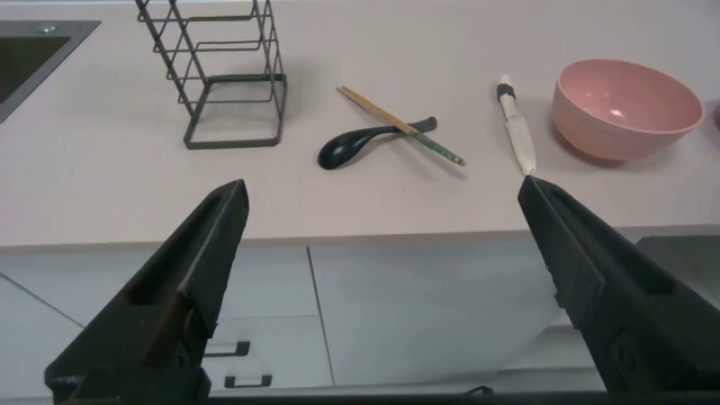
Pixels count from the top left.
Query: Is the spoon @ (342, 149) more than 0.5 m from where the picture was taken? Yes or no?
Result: no
